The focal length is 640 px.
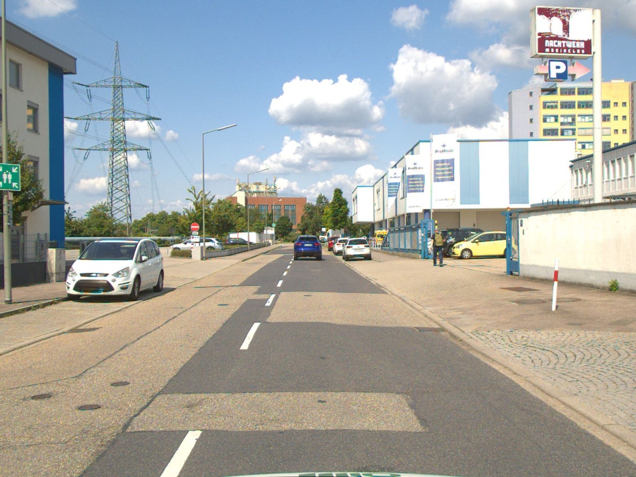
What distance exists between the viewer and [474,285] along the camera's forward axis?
18965mm

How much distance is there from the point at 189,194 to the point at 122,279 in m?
36.5

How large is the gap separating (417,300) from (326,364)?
9120mm

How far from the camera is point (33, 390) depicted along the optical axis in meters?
7.18

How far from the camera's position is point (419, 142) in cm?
6521

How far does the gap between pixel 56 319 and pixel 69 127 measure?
33.2 m

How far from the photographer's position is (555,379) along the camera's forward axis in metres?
7.55

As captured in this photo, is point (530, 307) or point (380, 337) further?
point (530, 307)

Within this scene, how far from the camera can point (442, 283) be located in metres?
20.9

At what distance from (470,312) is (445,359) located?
4.86 m

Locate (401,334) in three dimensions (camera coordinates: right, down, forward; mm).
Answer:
(1445, 1593, 11175)

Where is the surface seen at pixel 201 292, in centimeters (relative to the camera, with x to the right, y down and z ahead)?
(-380, 167, 2088)

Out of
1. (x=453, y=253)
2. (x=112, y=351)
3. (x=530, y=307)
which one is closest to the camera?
(x=112, y=351)

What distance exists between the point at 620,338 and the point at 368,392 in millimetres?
4954

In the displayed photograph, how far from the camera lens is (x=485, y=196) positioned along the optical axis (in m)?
65.2

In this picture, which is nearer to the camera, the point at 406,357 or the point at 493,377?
the point at 493,377

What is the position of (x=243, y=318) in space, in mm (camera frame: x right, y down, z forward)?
(-1514, 1557, 13000)

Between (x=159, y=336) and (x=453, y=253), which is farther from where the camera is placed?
(x=453, y=253)

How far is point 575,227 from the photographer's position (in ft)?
56.0

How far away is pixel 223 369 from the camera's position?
7892mm

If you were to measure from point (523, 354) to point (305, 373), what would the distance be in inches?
136

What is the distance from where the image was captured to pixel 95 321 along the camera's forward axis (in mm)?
13695

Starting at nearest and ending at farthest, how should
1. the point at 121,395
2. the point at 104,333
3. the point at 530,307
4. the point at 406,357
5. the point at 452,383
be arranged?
the point at 121,395
the point at 452,383
the point at 406,357
the point at 104,333
the point at 530,307
